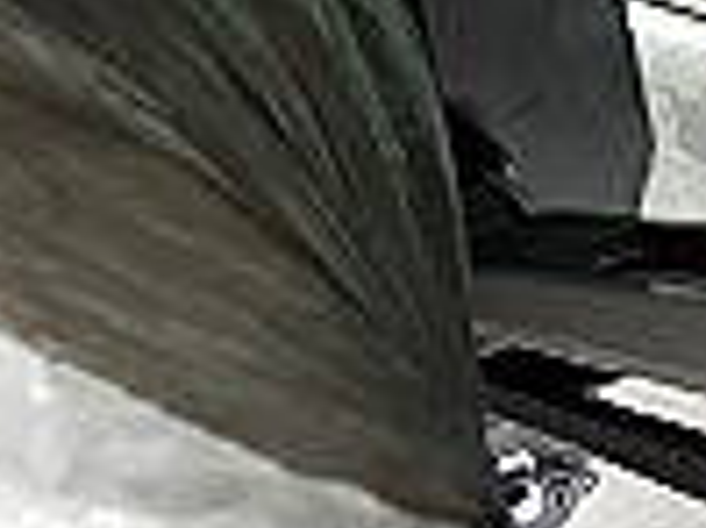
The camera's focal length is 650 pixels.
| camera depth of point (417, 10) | 50 cm |
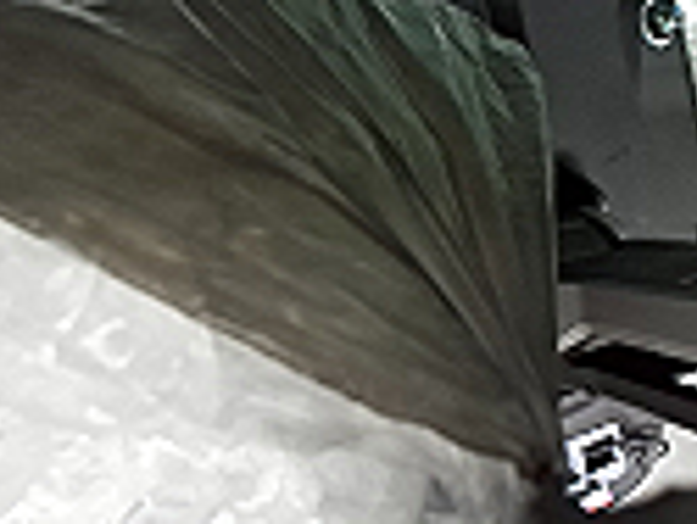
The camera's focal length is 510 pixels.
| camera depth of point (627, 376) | 24 cm |
